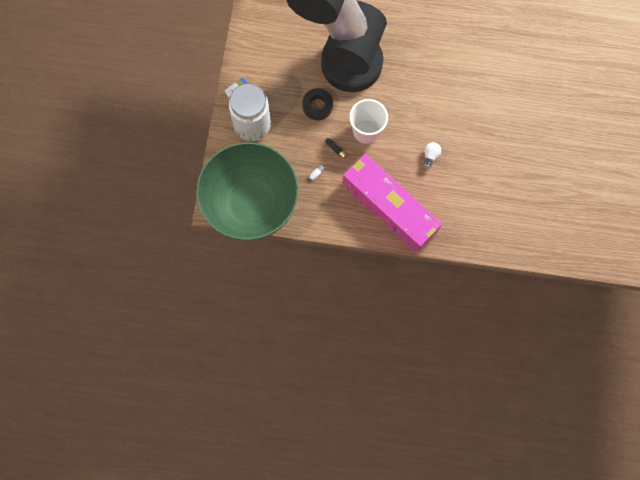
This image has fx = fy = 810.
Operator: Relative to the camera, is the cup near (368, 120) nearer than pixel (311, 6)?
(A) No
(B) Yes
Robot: (A) No
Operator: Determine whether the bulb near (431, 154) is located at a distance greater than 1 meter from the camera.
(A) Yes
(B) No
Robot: (A) Yes
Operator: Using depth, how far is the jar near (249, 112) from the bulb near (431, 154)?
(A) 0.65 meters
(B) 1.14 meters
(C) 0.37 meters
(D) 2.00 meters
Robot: (C) 0.37 meters
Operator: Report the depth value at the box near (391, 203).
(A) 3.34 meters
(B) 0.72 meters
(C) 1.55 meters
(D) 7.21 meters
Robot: (C) 1.55 meters
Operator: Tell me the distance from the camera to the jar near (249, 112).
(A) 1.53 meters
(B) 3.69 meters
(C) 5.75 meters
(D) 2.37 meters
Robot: (A) 1.53 meters
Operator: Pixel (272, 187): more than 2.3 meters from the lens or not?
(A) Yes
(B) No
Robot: (B) No
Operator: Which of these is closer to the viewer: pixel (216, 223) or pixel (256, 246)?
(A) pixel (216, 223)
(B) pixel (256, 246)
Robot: (A) pixel (216, 223)
